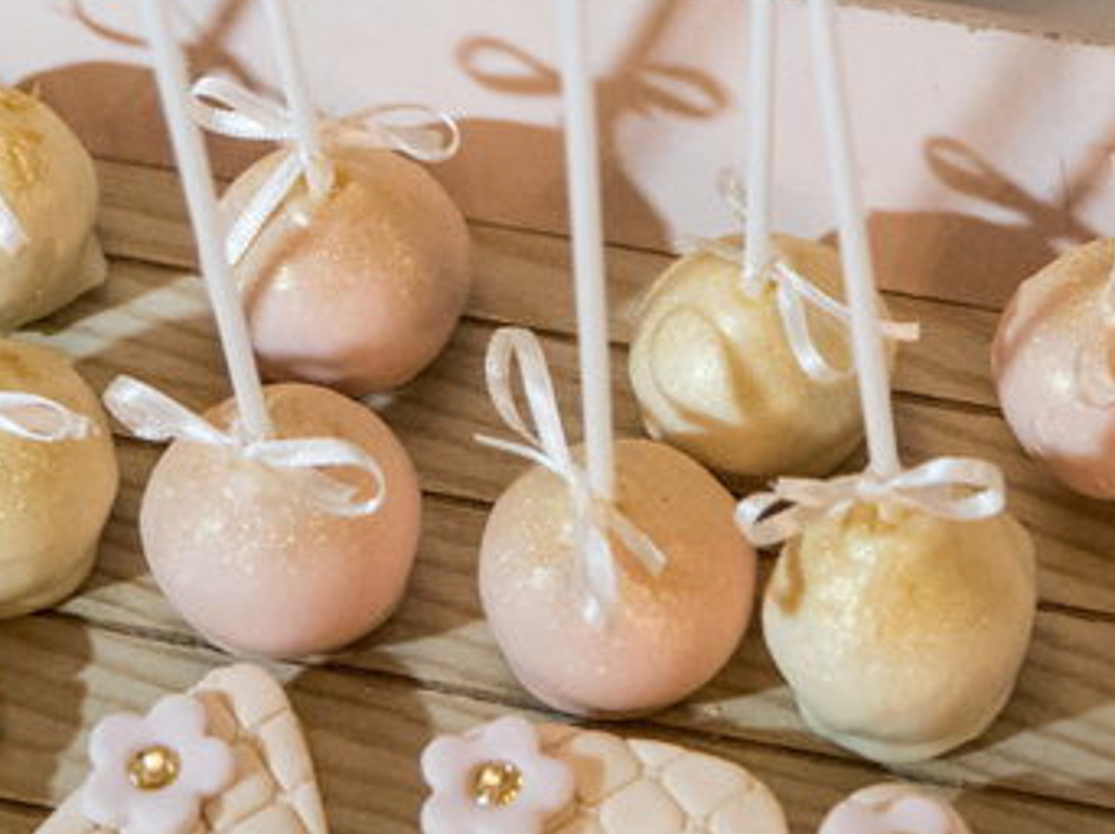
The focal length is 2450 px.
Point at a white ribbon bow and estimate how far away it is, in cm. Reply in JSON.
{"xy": [559, 460], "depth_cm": 36.2}
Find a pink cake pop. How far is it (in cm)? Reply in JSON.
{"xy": [262, 454], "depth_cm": 36.5}
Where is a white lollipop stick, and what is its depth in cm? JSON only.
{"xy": [846, 171], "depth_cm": 32.2}
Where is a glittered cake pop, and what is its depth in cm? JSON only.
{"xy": [888, 529], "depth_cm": 35.7}
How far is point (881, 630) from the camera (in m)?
0.356
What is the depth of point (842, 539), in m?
0.360
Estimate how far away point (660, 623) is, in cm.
36.4
